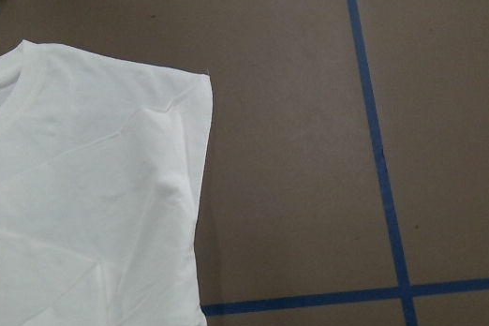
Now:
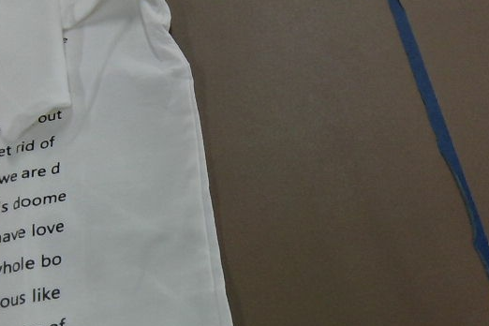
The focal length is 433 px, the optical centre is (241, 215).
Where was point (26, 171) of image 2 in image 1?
out of view
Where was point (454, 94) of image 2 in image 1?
out of view
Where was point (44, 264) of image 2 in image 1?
out of view
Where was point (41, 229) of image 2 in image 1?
out of view
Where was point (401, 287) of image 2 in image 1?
out of view
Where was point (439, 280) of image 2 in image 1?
out of view
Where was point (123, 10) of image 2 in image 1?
out of view
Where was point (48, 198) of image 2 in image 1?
out of view
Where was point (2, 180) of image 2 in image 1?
out of view
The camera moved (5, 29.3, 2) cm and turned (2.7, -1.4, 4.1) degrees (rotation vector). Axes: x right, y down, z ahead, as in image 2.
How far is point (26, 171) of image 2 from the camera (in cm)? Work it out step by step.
Match in image 1: out of view, so can't triangulate
Estimated depth ≈ 31.2 cm
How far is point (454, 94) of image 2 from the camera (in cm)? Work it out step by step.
Match in image 1: out of view, so can't triangulate
Estimated depth ≈ 29.8 cm
